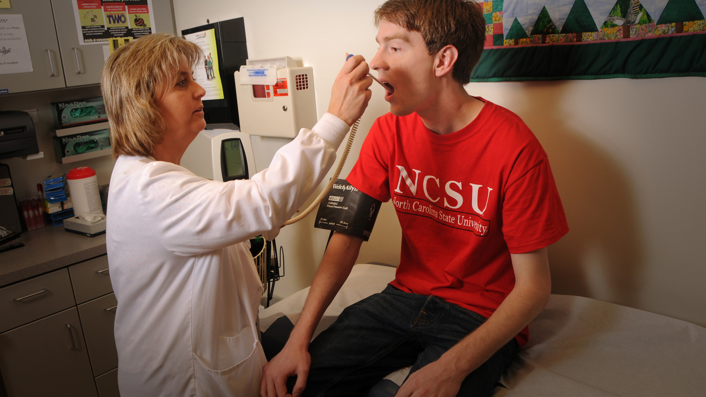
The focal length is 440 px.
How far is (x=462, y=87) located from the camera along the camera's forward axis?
1303 mm

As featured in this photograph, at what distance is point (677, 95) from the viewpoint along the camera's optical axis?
1.24 meters

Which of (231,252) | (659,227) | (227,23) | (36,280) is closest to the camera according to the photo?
(231,252)

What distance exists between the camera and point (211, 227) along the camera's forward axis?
34.9 inches

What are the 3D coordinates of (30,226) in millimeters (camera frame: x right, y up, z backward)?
(-1630, -142, -2213)

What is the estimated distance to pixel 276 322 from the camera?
1.44 metres

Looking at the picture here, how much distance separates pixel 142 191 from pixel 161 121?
217 mm

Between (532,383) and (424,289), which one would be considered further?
(424,289)

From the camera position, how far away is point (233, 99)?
97.8 inches

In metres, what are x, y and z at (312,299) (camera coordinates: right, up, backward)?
(-0.12, -0.31, -1.32)

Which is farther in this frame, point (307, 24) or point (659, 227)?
point (307, 24)

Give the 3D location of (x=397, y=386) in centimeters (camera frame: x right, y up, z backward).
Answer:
(11, -49, -114)

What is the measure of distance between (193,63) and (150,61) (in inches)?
5.4

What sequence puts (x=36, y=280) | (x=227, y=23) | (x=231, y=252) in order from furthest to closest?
1. (x=227, y=23)
2. (x=36, y=280)
3. (x=231, y=252)

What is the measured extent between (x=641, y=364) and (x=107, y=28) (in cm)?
280

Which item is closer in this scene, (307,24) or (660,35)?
(660,35)

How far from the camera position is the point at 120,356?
1.10 meters

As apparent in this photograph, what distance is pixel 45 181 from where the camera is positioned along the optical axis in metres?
2.24

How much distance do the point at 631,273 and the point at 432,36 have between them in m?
0.99

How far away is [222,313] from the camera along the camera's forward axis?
3.52ft

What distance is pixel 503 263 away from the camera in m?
1.27

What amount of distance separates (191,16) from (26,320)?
1.80 metres

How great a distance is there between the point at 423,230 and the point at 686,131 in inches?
31.2
